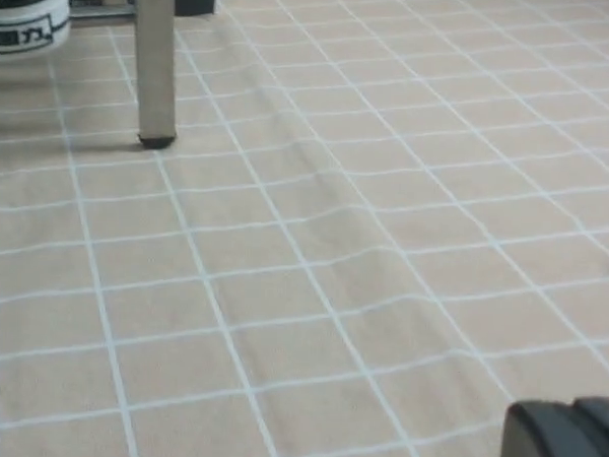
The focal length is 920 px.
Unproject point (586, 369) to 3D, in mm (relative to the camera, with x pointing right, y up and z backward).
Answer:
(111, -56, -385)

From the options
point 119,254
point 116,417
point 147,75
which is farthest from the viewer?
point 147,75

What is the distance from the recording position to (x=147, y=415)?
34.4 centimetres

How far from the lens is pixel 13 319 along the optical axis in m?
0.39

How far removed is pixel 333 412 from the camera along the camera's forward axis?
35.3 cm

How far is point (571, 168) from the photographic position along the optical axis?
0.53 m

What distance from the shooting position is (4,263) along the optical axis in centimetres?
42.1

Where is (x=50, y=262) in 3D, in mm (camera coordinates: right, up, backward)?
(-120, -16, -423)

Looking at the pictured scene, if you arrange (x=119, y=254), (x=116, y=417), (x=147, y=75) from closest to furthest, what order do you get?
1. (x=116, y=417)
2. (x=119, y=254)
3. (x=147, y=75)

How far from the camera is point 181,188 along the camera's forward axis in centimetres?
48.7

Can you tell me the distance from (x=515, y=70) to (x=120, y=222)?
1.015 ft

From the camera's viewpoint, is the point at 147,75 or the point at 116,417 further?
the point at 147,75

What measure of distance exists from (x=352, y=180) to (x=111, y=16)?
259mm

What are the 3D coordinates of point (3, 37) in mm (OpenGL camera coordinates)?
(-146, 93, -435)

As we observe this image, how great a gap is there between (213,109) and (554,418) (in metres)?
0.47

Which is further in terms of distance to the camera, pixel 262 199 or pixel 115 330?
pixel 262 199

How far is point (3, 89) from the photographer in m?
0.58

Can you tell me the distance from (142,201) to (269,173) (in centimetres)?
7.4

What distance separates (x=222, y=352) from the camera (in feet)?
1.24

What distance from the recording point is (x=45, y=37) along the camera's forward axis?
1.470ft

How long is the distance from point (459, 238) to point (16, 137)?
25.8 centimetres

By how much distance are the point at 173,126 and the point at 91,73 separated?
11.5cm

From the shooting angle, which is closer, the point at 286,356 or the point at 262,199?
the point at 286,356
